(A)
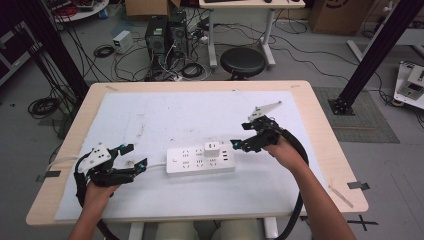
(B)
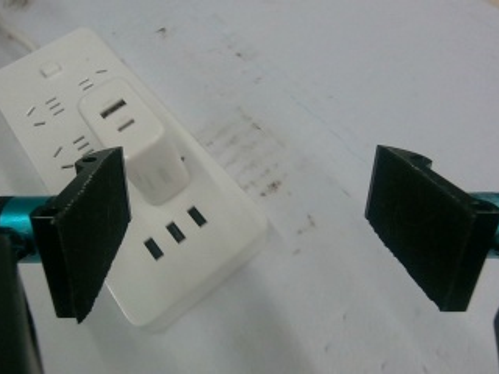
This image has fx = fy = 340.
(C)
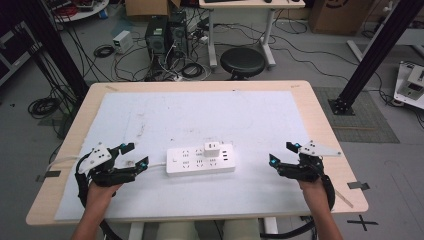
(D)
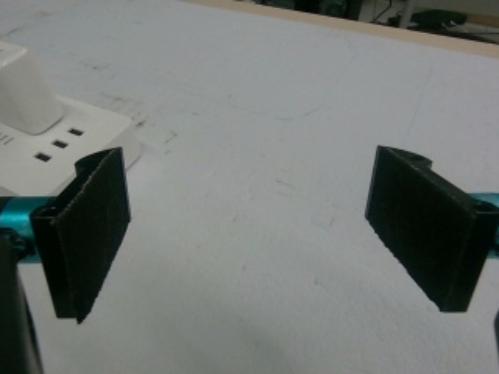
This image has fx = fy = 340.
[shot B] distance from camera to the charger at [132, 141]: 14 cm.
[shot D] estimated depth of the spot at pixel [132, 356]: 15 cm.
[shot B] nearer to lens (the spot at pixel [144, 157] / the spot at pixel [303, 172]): The spot at pixel [144, 157].
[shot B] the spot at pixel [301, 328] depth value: 18 cm.
